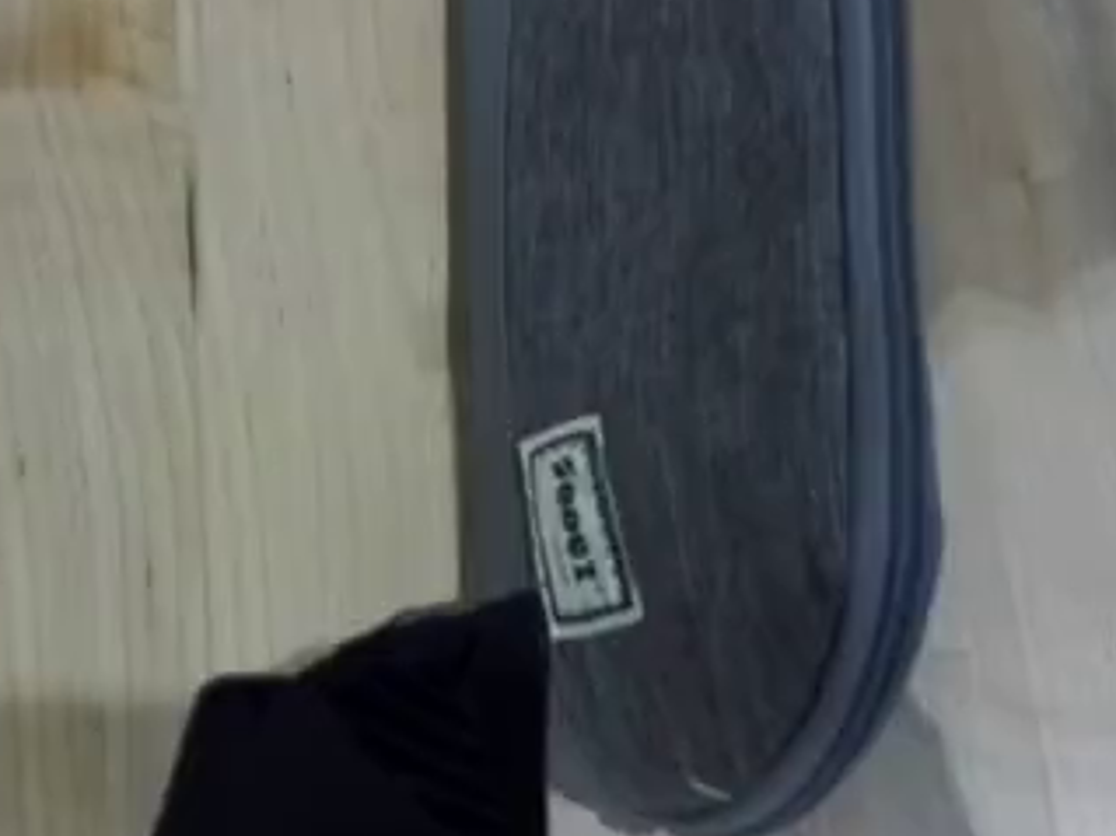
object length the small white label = 3.8 cm
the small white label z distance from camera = 22.5 cm
